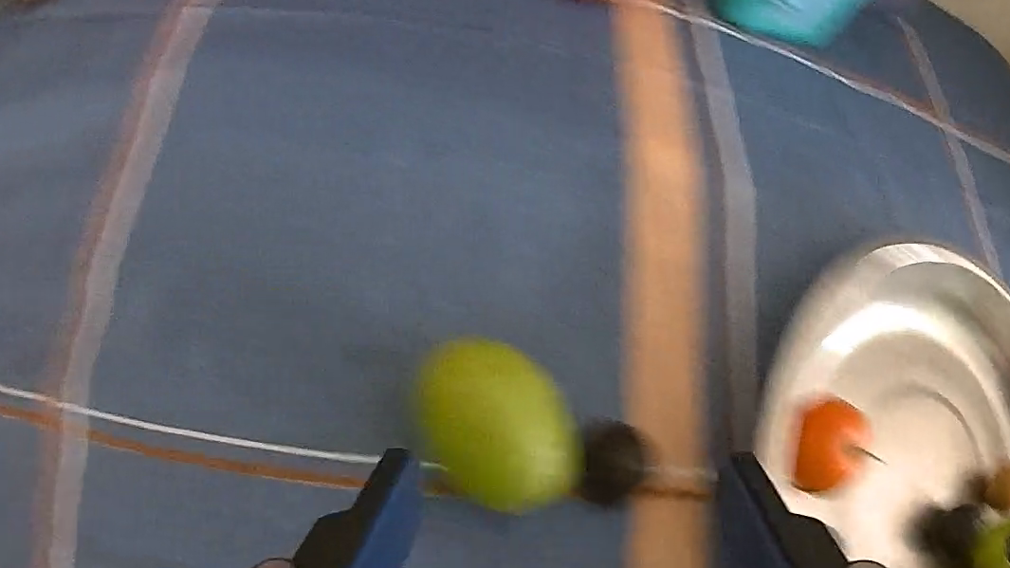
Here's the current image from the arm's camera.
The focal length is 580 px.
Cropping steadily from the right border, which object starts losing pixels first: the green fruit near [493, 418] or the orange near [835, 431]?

The orange.

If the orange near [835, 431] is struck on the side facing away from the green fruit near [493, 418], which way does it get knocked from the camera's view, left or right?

Left.

